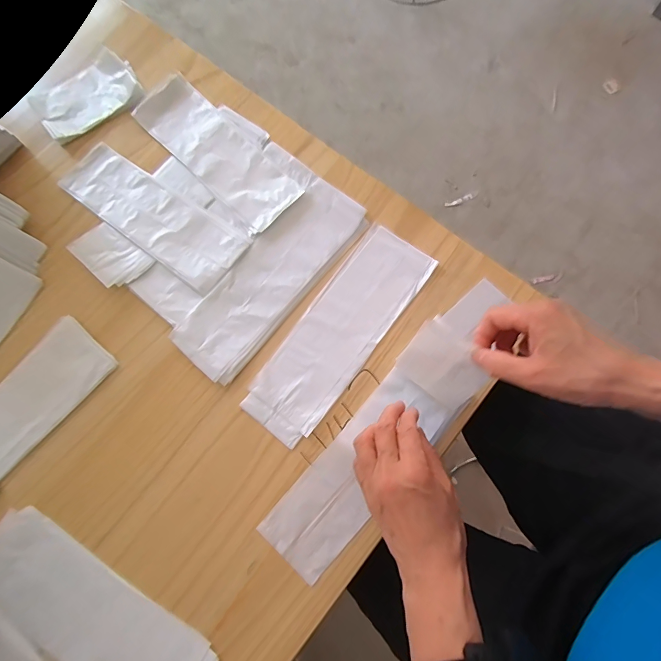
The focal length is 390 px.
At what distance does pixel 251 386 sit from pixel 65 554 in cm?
23.9

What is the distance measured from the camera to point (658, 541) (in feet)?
1.102

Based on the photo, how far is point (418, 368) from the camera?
1.280 feet

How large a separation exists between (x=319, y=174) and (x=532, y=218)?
0.695 m

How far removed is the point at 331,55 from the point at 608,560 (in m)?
1.210

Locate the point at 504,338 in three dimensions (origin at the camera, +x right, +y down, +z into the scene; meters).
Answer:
(0.154, 0.007, 0.348)

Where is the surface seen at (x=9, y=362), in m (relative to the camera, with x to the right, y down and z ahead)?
(-0.360, 0.036, 0.442)

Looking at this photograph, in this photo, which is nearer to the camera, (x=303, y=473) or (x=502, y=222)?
(x=303, y=473)

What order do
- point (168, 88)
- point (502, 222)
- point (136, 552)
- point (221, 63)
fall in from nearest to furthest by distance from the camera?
1. point (136, 552)
2. point (168, 88)
3. point (502, 222)
4. point (221, 63)

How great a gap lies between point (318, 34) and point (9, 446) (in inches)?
46.45

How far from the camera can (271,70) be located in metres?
1.081

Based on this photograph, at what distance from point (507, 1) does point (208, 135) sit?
3.484 ft

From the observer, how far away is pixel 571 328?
0.902ft

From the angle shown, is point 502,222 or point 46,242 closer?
point 46,242

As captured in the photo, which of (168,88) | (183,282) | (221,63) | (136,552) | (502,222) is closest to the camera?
(136,552)

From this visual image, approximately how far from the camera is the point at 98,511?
40.1 cm

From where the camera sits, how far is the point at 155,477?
16.34 inches

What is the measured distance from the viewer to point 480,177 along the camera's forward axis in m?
0.975

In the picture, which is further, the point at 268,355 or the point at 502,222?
the point at 502,222

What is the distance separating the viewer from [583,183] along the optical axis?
3.283 ft

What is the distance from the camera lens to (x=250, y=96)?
0.511 metres

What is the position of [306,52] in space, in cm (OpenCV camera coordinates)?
(-6.5, -75.7, 107.1)

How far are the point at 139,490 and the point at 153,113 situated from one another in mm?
455
